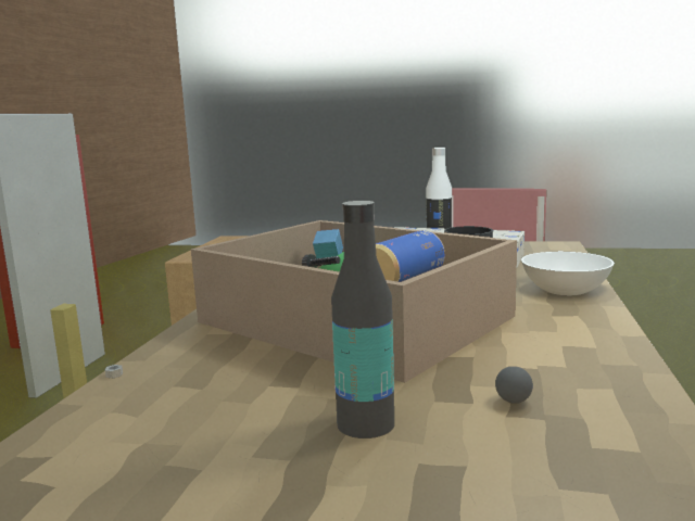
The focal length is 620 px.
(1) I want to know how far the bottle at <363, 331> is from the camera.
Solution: 0.589 metres
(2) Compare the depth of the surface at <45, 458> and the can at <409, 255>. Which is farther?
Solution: the can at <409, 255>
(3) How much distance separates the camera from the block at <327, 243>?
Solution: 1.063 metres
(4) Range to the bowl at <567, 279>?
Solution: 1.016 metres
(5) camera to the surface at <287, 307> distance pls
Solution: 0.845 metres
